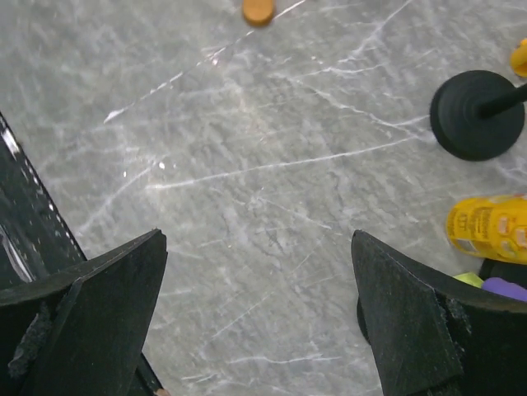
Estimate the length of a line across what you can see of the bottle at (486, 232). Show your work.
Actual span ≈ 6.2 cm
Edge pixels: (486, 197), (486, 257)
Span in pixels = 257 − 197 = 60 px
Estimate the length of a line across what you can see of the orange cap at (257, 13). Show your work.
Actual span ≈ 3.6 cm
Edge pixels: (243, 13), (272, 13)
Span in pixels = 272 − 243 = 29 px
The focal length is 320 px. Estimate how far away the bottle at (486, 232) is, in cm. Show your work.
Distance = focal length × actual span ÷ span in pixels = 320 × 6.2 ÷ 60 = 33.1 cm
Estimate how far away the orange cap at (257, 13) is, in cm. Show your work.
Distance = focal length × actual span ÷ span in pixels = 320 × 3.6 ÷ 29 = 39.7 cm
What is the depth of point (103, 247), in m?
0.38
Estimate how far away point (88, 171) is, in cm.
38.7
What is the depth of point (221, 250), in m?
0.38
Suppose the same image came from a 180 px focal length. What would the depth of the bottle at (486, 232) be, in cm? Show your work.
Distance = focal length × actual span ÷ span in pixels = 180 × 6.2 ÷ 60 = 18.6 cm
